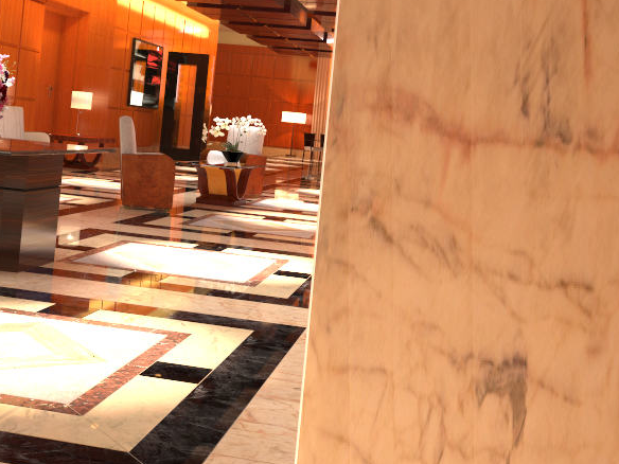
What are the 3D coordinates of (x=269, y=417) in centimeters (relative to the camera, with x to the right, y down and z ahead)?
(-14, 64, 335)

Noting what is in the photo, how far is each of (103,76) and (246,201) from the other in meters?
6.79

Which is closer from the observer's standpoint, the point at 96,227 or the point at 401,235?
the point at 401,235

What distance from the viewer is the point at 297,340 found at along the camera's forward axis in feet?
15.0

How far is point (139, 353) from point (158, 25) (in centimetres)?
1783

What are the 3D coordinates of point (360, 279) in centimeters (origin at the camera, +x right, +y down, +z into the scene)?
(5, 4, 90)

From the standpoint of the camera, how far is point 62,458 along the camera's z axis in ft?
9.08

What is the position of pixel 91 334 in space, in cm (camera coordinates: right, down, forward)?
(-98, 46, 426)

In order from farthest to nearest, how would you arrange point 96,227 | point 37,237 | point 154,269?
point 96,227
point 154,269
point 37,237

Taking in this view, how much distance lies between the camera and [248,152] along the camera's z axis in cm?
1295

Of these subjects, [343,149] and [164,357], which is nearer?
[343,149]

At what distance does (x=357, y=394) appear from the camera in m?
0.91

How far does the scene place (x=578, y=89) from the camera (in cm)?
85

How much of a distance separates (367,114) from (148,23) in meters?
20.2

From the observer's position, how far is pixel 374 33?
0.87 metres

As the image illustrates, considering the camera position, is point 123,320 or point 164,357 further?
point 123,320

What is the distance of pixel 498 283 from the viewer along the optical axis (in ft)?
2.88

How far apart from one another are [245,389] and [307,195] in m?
10.7

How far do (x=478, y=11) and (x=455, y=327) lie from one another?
0.96ft

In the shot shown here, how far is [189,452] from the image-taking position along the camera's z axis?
115 inches

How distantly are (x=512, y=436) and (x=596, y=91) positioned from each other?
0.32 m

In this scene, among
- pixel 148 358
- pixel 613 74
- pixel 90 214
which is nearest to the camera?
pixel 613 74

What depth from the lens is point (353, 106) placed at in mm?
882
